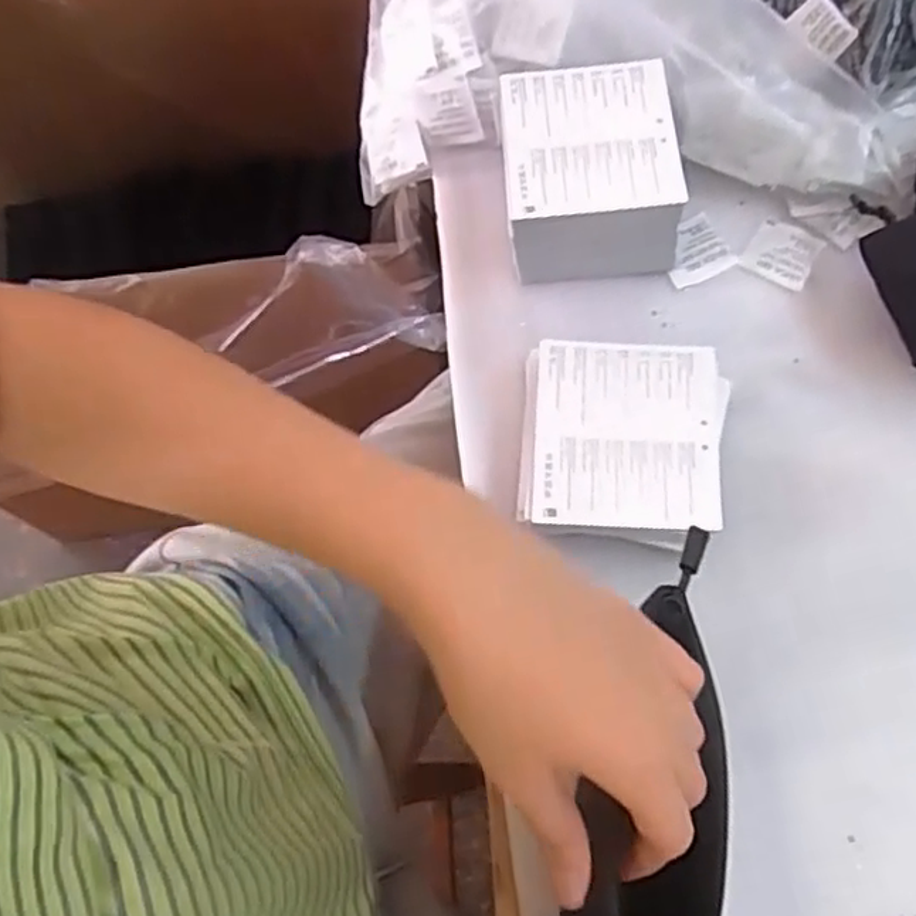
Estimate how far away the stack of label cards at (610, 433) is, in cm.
44.2
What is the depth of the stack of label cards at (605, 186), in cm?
48.8
